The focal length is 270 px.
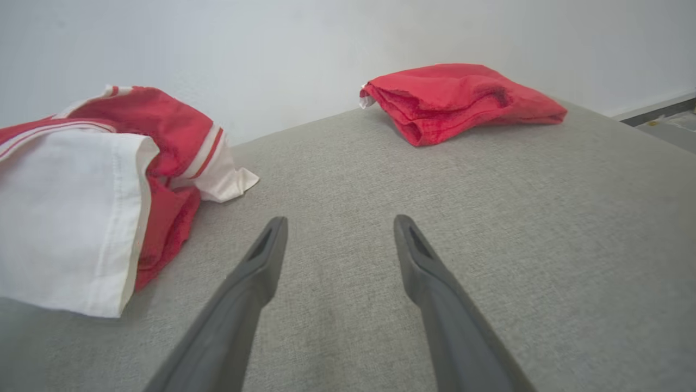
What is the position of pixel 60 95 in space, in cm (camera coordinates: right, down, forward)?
(-54.4, -22.7, 46.7)

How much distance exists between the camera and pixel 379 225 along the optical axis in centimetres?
19.9

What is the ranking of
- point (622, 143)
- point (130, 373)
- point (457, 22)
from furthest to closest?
point (457, 22) → point (622, 143) → point (130, 373)

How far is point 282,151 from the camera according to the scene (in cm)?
33.6

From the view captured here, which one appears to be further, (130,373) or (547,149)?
(547,149)

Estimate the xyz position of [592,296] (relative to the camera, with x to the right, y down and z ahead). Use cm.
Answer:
(12.5, 4.2, 13.2)

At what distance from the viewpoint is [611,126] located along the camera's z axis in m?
0.235

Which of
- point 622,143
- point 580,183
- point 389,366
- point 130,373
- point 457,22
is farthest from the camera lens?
point 457,22

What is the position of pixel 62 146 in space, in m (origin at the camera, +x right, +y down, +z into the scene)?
(-0.188, -0.045, 0.164)

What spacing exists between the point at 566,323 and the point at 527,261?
0.039 m

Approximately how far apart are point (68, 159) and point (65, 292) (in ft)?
0.284

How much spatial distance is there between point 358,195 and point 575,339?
165 mm

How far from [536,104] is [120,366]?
381 millimetres

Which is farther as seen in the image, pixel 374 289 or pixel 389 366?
pixel 374 289

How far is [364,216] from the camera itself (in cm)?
20.9

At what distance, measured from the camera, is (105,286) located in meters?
0.166

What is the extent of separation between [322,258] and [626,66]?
2.983 ft

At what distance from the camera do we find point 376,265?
0.175 meters

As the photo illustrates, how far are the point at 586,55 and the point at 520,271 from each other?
73.7 centimetres

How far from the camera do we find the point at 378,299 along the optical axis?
15.8cm

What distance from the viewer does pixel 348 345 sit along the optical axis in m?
0.143

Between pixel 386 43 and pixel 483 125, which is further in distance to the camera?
pixel 386 43

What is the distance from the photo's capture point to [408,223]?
104mm
